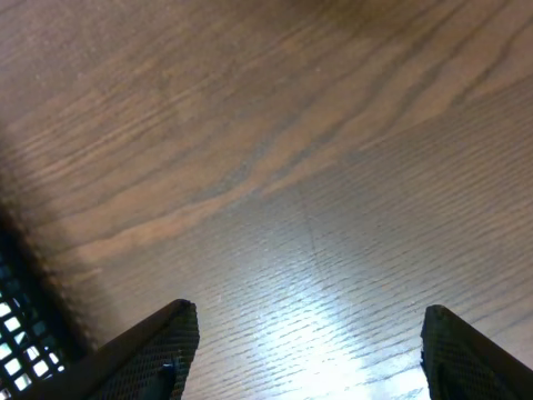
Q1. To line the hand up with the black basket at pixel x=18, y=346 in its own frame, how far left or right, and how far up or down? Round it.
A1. Aligning the claw with the black basket at pixel x=18, y=346 in the end effector's frame takes 20 cm left and 12 cm down.

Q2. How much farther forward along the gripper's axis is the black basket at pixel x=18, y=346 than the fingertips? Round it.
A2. The along-axis distance from the fingertips to the black basket at pixel x=18, y=346 works out to 11 cm.

